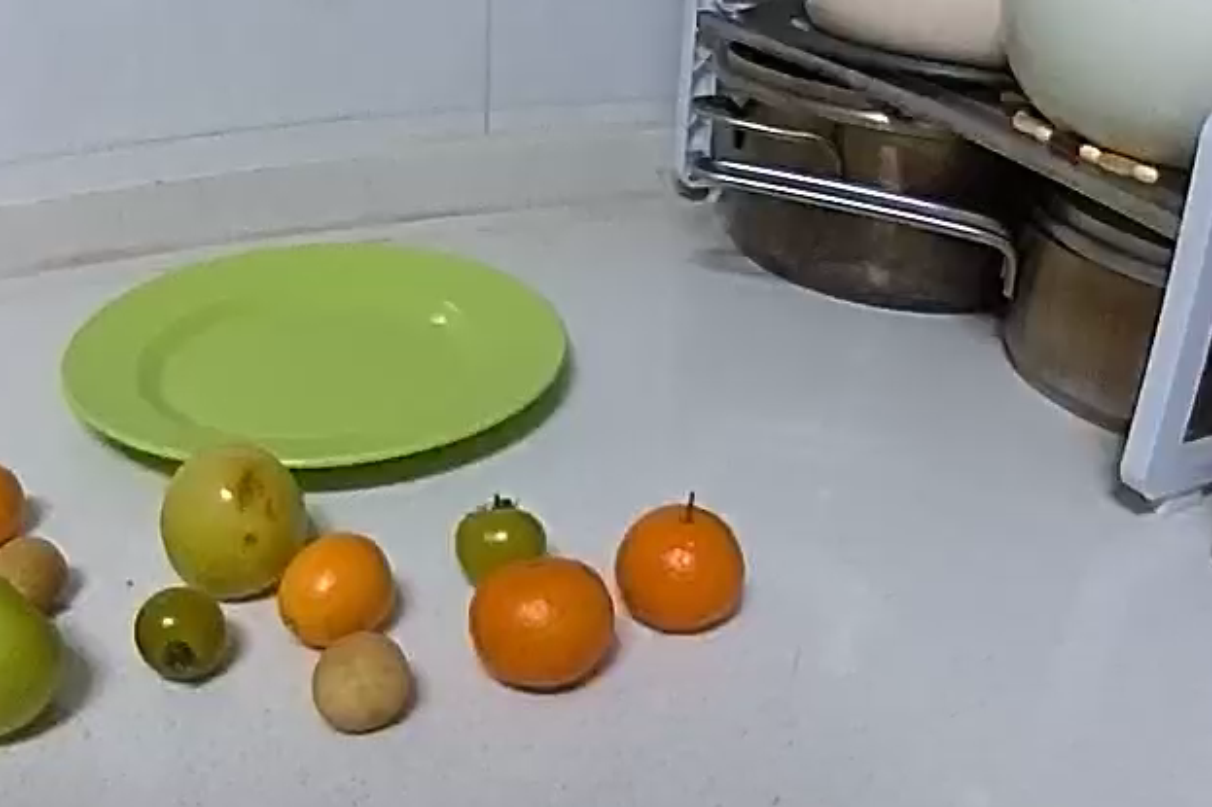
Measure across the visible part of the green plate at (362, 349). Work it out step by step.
Real size ≈ 22.0 cm
Edges: (65, 356), (565, 356)
Size in the image = 565 - 65 = 500 px
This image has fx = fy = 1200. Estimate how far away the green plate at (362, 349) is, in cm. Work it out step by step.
Distance from the camera = focal length * real size / size in the image = 1200 * 22.0 / 500 = 52.8 cm
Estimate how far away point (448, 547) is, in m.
0.416
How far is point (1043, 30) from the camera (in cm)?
42.9
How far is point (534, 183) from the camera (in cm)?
71.7
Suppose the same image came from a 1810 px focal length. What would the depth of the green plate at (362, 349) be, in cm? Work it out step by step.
Distance from the camera = focal length * real size / size in the image = 1810 * 22.0 / 500 = 79.6 cm
